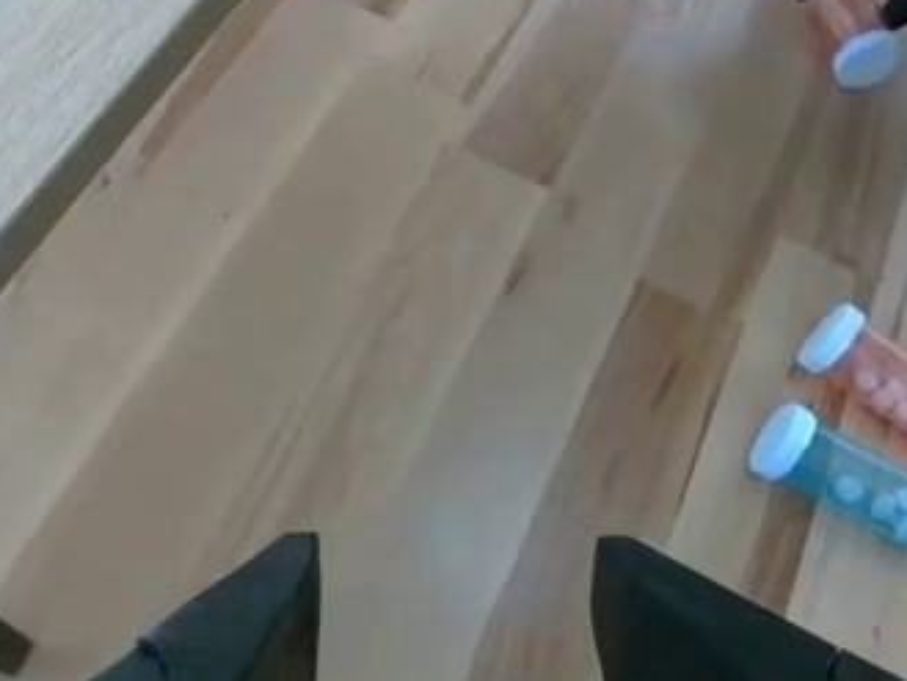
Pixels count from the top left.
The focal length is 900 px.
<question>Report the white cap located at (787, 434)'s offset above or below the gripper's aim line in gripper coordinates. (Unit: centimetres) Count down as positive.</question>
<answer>4.8</answer>
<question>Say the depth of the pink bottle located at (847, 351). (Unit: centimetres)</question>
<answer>31.7</answer>
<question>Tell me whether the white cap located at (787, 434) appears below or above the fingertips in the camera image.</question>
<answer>above</answer>
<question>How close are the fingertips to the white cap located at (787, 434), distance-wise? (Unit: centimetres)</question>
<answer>22.1</answer>
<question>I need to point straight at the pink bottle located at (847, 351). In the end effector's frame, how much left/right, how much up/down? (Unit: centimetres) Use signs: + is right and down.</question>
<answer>[15.2, 2.8]</answer>
